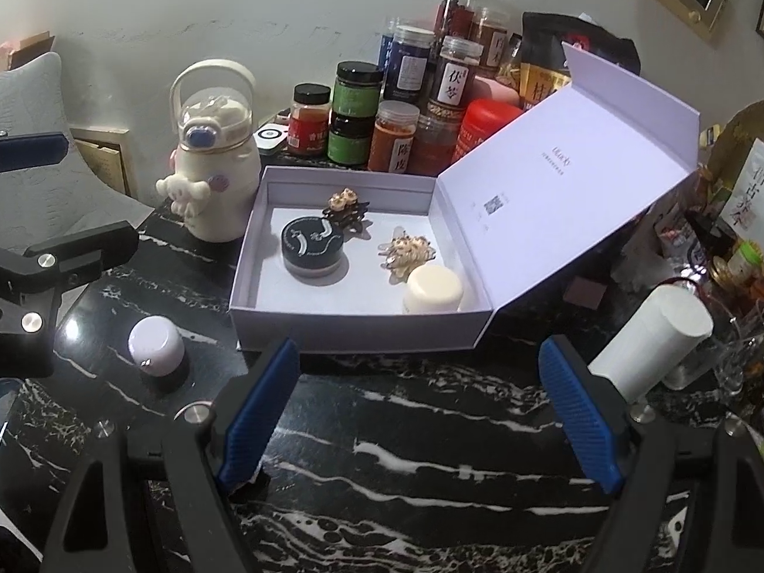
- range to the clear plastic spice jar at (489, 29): 19.6 inches
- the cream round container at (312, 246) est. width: 2.5 inches
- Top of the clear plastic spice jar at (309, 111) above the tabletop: 4.3 inches
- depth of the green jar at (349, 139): 21.0 inches
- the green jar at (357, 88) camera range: 19.2 inches
